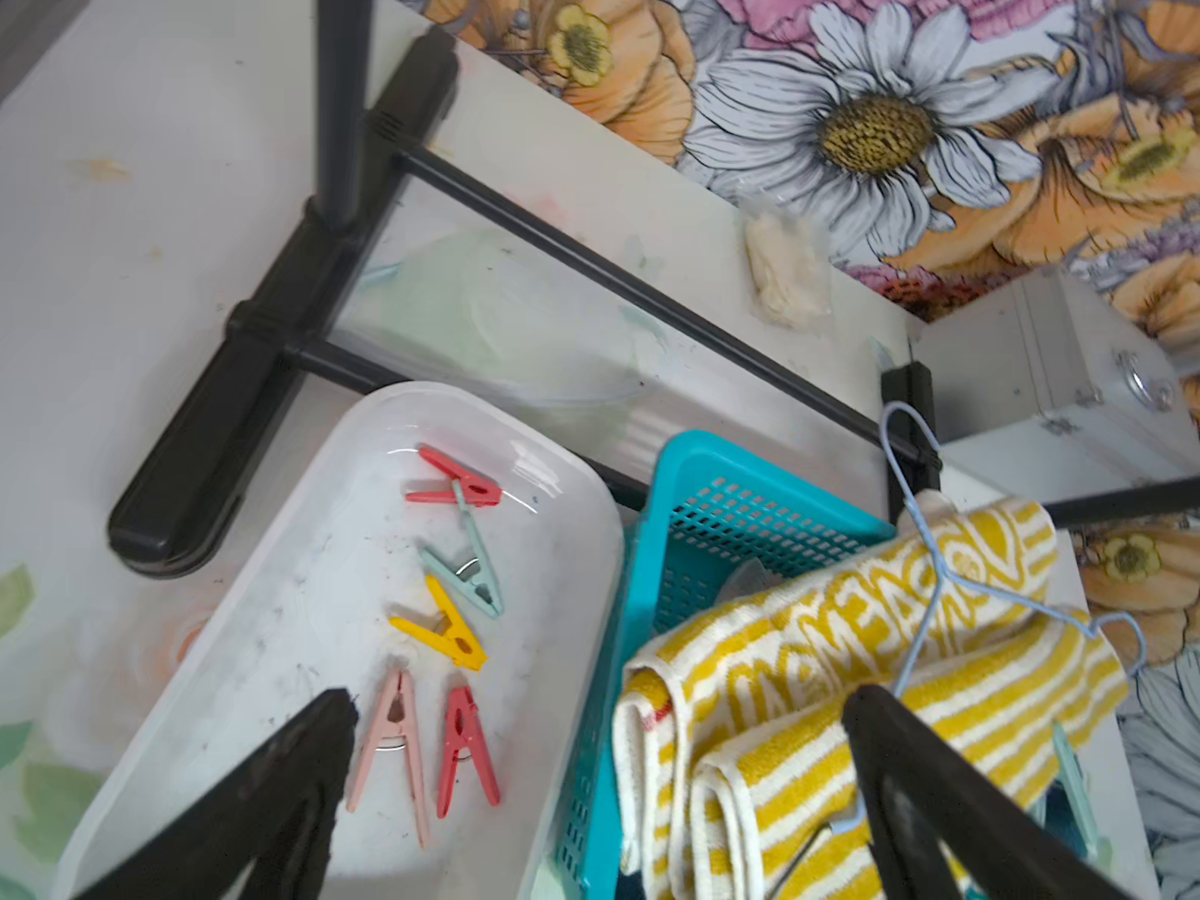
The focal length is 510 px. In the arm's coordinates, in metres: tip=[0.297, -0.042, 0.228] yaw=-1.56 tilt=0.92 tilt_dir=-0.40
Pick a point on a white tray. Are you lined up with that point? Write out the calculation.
White tray: at (297, 636)
Going straight down, the gripper lands at: (418, 661)
Error right in the picture ≈ -0.059 m
Error up in the picture ≈ 0.013 m
Picture right, in the arm's axes = (cos(yaw), sin(yaw)) = (cos(-1.56), sin(-1.56)) = (0.011, -1.000)
Picture up, in the arm's axes = (-sin(yaw), cos(yaw)) = (1.000, 0.011)
Move = error right × picture right + error up × picture up = -0.059 × (0.011, -1.000) + 0.013 × (1.000, 0.011) = (0.012, 0.059) m
Target = tip + move = (0.297, -0.042) + (0.012, 0.059) = (0.309, 0.017) m
Length of the move = √(0.012² + 0.059²) = 0.060 m
Lined up (within 0.02 m)? 0.060 ≥ 0.02, so no
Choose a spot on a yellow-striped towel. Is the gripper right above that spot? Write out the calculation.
Yellow-striped towel: at (732, 756)
Going straight down, the gripper lands at: (418, 661)
Error right in the picture ≈ 0.105 m
Error up in the picture ≈ -0.030 m
Picture right, in the arm's axes = (cos(yaw), sin(yaw)) = (cos(-1.56), sin(-1.56)) = (0.011, -1.000)
Picture up, in the arm's axes = (-sin(yaw), cos(yaw)) = (1.000, 0.011)
Move = error right × picture right + error up × picture up = 0.105 × (0.011, -1.000) + (-0.030) × (1.000, 0.011) = (-0.029, -0.105) m
Target = tip + move = (0.297, -0.042) + (-0.029, -0.105) = (0.268, -0.147) m
Length of the move = √((-0.029)² + (-0.105)²) = 0.109 m
Lined up (within 0.02 m)? 0.109 ≥ 0.02, so no
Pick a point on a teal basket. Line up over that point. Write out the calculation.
Teal basket: at (727, 509)
Going straight down, the gripper lands at: (418, 661)
Error right in the picture ≈ 0.171 m
Error up in the picture ≈ 0.083 m
Picture right, in the arm's axes = (cos(yaw), sin(yaw)) = (cos(-1.56), sin(-1.56)) = (0.011, -1.000)
Picture up, in the arm's axes = (-sin(yaw), cos(yaw)) = (1.000, 0.011)
Move = error right × picture right + error up × picture up = 0.171 × (0.011, -1.000) + 0.083 × (1.000, 0.011) = (0.085, -0.170) m
Target = tip + move = (0.297, -0.042) + (0.085, -0.170) = (0.382, -0.212) m
Length of the move = √(0.085² + (-0.170)²) = 0.190 m
Lined up to begin with (within 0.02 m)? 0.190 ≥ 0.02, so no
